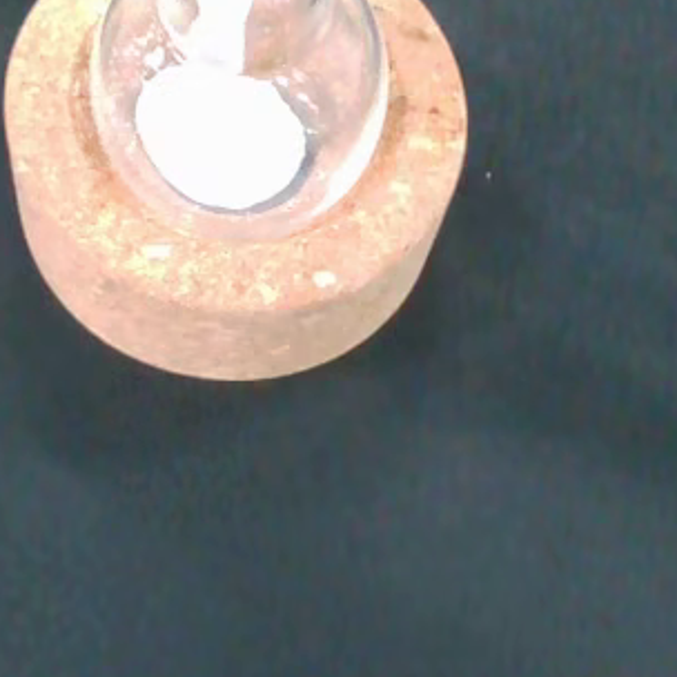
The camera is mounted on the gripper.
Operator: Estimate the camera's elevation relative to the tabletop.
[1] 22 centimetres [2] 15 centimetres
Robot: [1]
